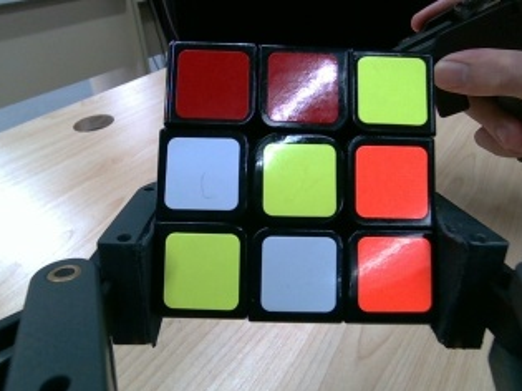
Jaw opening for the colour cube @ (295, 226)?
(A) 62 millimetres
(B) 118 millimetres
(A)
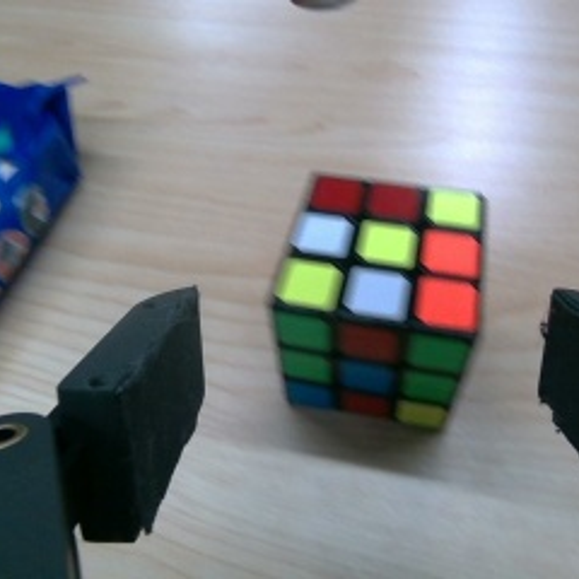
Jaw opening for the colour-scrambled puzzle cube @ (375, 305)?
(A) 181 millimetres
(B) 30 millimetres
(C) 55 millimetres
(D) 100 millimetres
(C)
